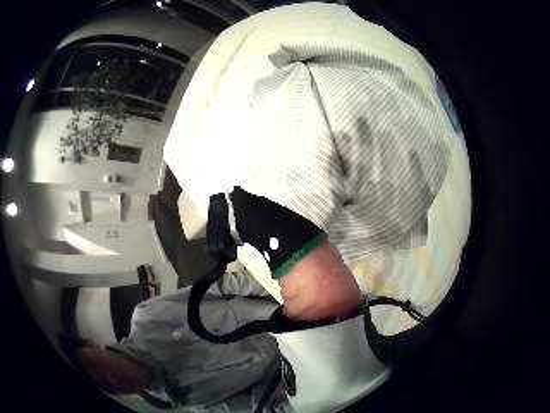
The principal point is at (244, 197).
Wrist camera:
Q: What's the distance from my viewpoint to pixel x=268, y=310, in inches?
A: Approximately 13.3 in.
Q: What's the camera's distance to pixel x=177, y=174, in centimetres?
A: Approximately 46.8 cm.
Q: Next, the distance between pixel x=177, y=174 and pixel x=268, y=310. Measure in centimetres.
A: Approximately 57.3 cm.
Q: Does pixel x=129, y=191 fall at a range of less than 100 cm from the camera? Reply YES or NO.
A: NO.
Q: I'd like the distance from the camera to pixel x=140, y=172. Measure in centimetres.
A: Approximately 229.8 cm.
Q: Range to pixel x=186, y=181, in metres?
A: Approximately 0.409 m.
